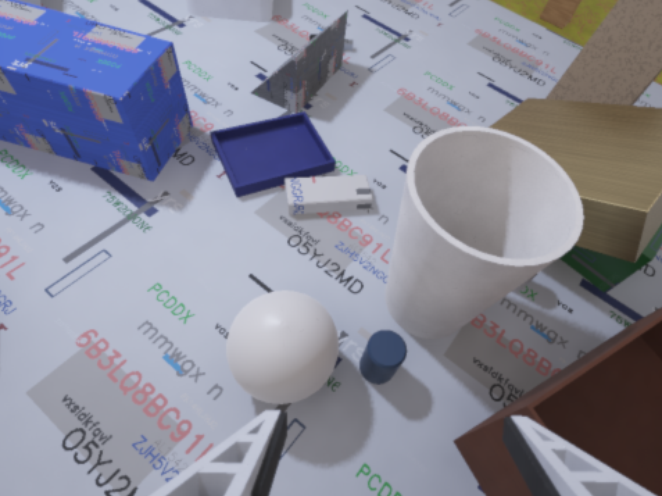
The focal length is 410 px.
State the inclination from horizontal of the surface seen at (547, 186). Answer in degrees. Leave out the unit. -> 84
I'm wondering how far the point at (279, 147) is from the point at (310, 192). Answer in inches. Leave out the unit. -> 2.3
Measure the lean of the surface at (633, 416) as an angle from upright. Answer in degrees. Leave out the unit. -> 90
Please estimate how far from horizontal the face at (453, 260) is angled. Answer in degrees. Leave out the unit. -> 84
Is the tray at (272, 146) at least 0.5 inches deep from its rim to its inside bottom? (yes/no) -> no
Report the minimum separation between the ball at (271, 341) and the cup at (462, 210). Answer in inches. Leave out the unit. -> 1.6
